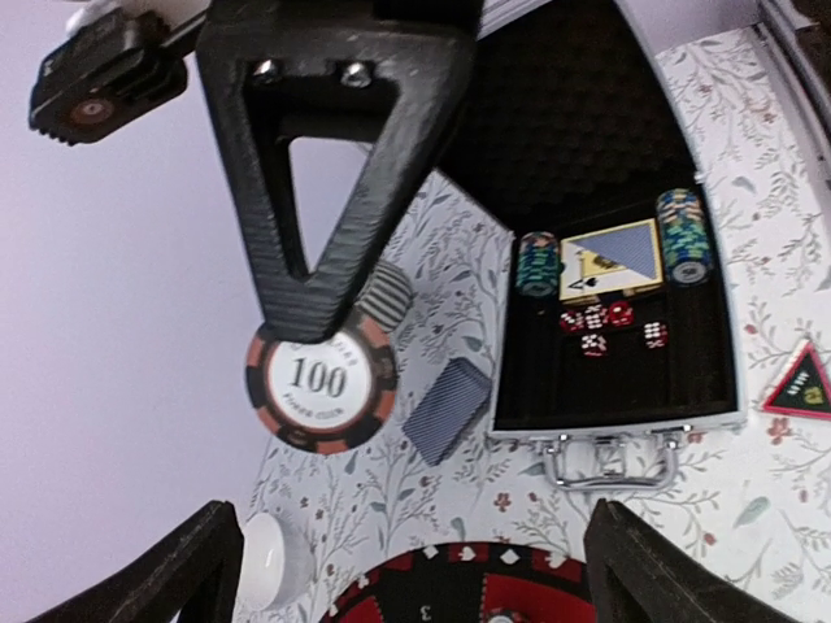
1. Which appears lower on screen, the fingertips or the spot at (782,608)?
The spot at (782,608) is lower in the photo.
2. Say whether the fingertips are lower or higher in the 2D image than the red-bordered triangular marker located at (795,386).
In the 2D image, the fingertips appear lower than the red-bordered triangular marker located at (795,386).
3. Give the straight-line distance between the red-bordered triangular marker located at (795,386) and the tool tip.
It measures 28.8 cm.
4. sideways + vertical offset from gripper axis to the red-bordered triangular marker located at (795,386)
Go 25.9 cm right and 5.6 cm down.
